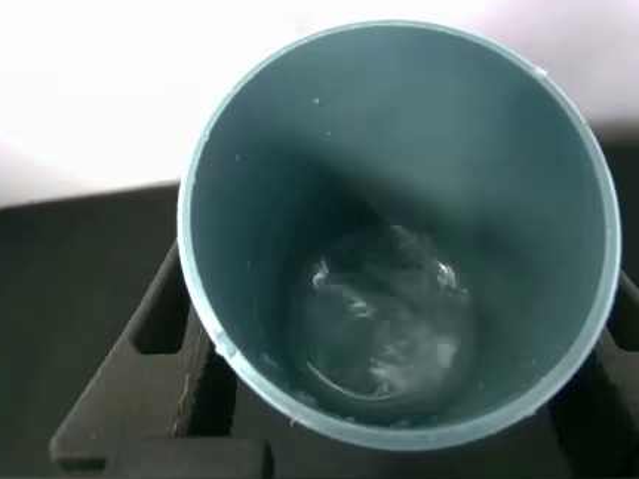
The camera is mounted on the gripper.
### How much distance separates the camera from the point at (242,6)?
267mm

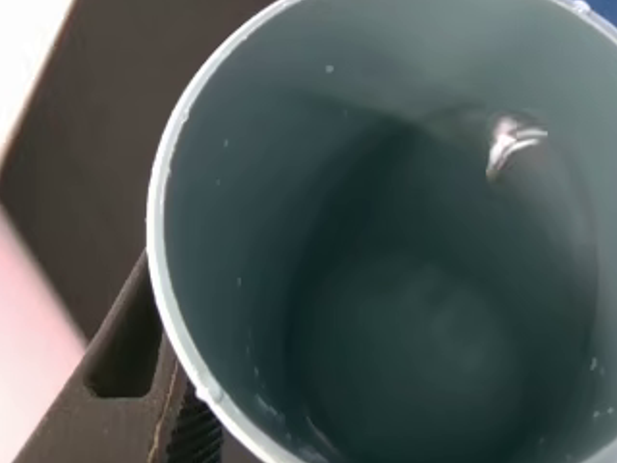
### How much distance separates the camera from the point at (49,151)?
437mm

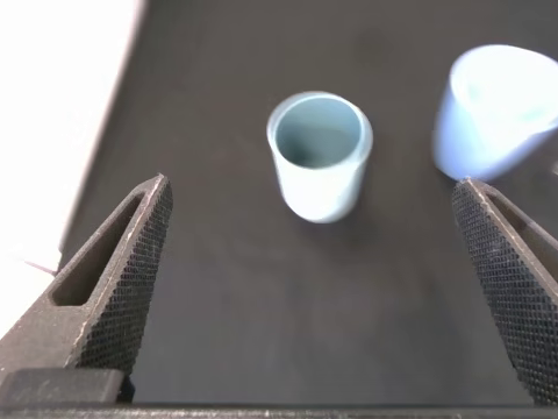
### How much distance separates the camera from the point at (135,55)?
476mm

